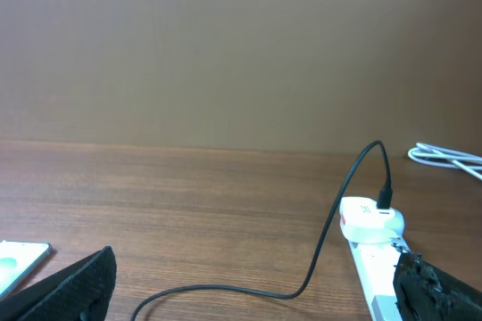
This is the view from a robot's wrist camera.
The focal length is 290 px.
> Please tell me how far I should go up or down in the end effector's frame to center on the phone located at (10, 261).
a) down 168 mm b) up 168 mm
a
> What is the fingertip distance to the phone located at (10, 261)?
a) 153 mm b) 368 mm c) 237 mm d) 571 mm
b
